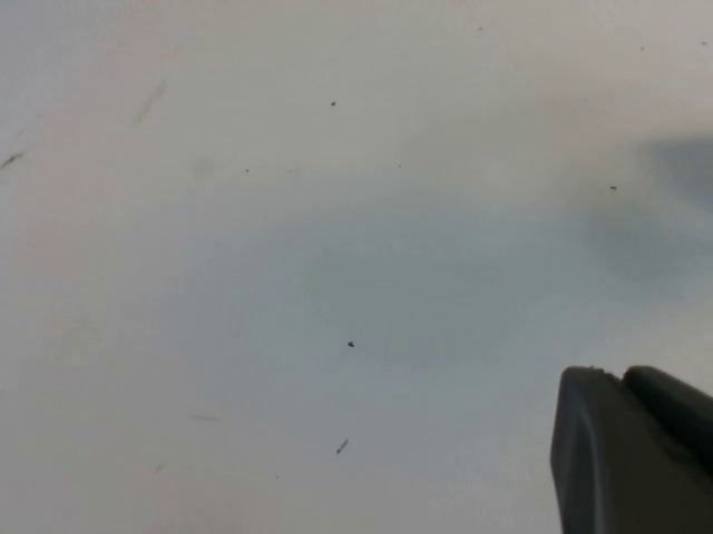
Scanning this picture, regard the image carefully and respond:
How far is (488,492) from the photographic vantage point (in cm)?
22.1

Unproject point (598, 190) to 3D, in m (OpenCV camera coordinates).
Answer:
(0.105, -0.036, 0.287)

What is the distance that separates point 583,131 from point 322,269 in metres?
0.135

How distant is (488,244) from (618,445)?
0.198 meters

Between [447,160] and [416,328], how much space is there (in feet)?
0.293

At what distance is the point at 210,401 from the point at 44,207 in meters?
0.135

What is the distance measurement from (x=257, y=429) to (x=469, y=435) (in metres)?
0.075

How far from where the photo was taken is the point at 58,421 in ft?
0.835

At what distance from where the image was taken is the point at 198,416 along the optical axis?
0.249 meters

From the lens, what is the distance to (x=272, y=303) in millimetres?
273

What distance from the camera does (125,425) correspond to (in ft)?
0.822

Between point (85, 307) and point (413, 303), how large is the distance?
13.6 cm

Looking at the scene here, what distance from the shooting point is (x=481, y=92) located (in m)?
0.330

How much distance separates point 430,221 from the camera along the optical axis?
0.946 ft

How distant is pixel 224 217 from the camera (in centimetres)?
30.1

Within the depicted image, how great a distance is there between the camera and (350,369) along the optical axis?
0.252 m

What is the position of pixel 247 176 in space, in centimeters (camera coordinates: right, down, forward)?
(-4.9, -4.7, 31.4)

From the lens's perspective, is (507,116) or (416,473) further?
(507,116)

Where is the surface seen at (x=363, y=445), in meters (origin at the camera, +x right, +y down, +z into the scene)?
(0.004, 0.059, 0.235)
